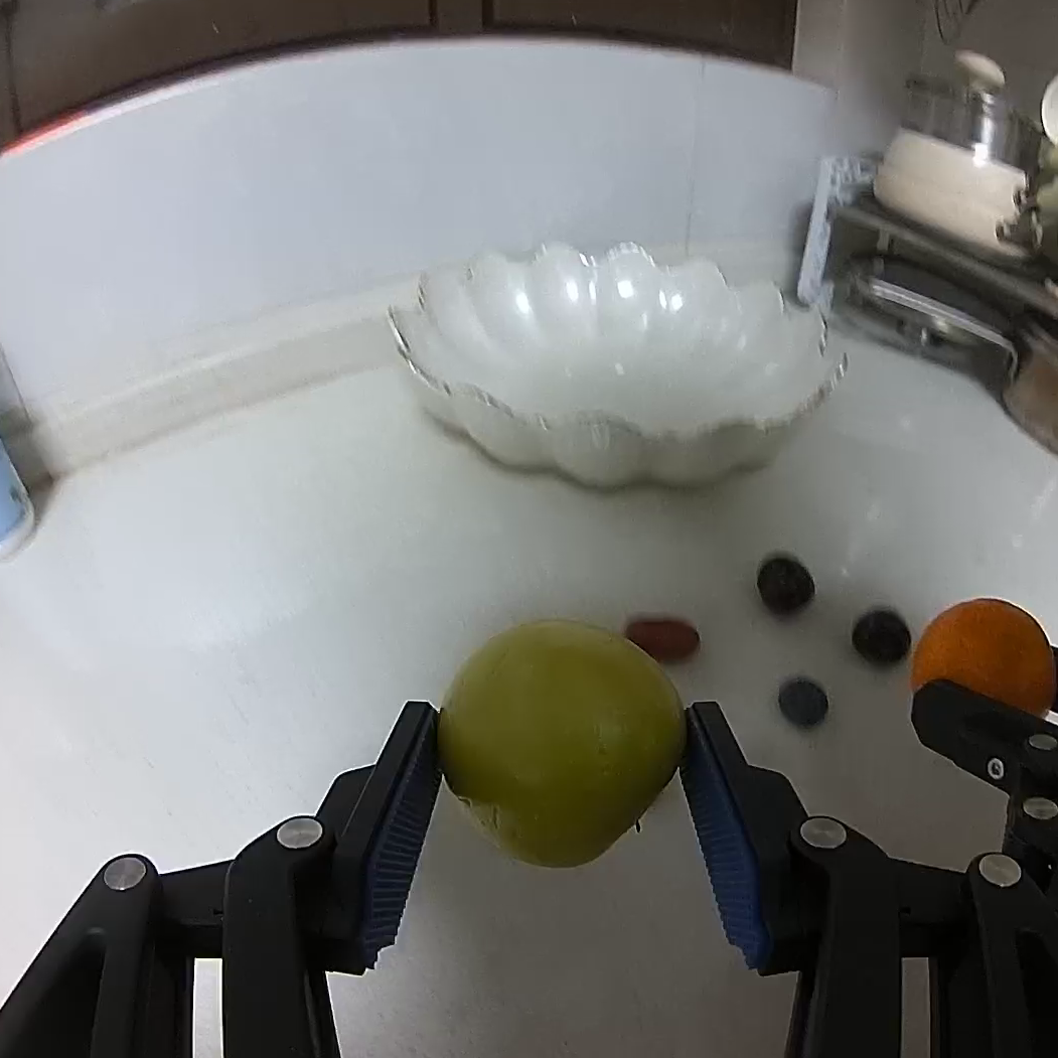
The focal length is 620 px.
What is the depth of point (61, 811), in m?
0.188
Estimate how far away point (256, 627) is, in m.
0.269
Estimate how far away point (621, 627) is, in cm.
27.7
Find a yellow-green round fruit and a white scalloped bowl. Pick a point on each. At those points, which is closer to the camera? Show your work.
Yellow-green round fruit: pixel (558, 726), depth ≈ 10.0 cm
White scalloped bowl: pixel (608, 371), depth ≈ 43.4 cm
Compare the depths: 10.0 < 43.4
Answer: yellow-green round fruit
